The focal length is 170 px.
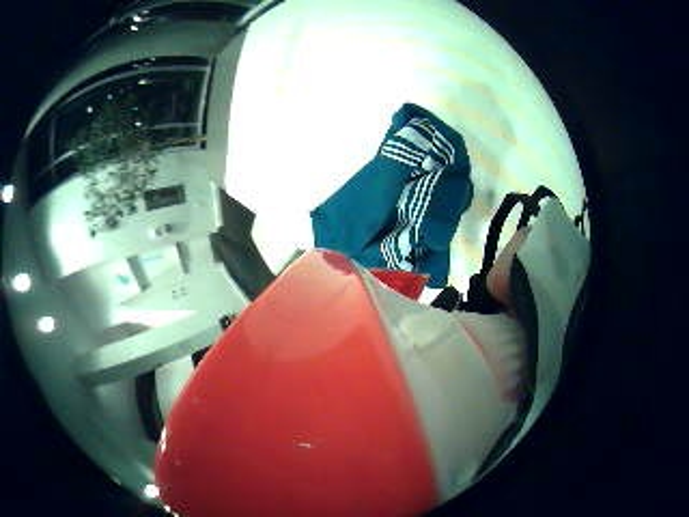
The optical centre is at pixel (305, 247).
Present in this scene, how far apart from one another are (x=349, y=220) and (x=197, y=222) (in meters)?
3.258

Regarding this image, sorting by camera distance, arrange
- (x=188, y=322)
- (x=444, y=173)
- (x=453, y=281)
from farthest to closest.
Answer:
(x=188, y=322)
(x=453, y=281)
(x=444, y=173)

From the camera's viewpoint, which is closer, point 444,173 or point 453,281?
point 444,173

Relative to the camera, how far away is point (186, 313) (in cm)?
245.6

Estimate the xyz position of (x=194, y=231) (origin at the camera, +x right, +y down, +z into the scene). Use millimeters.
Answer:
(-2086, -291, 2778)

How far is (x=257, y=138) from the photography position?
1.591 feet

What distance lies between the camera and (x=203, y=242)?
123.50 inches

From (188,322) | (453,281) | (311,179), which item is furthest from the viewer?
(188,322)

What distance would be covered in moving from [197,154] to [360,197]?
10.499ft

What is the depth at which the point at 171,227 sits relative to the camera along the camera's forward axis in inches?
94.77

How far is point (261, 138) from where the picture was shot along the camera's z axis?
18.36 inches

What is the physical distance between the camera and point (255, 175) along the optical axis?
21.86 inches

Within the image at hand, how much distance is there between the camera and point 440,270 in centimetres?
20.7

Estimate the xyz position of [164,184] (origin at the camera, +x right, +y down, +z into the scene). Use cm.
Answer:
(-227.3, -101.6, 206.7)

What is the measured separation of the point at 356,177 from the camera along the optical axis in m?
0.268

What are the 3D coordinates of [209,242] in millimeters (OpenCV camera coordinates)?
(-2031, -98, 3246)

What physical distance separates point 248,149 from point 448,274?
681mm

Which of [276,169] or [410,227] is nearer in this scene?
[410,227]

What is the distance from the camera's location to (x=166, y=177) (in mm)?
2061

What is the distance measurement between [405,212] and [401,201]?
15 mm

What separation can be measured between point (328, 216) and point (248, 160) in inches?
16.75

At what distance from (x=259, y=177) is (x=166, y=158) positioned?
9.168 feet
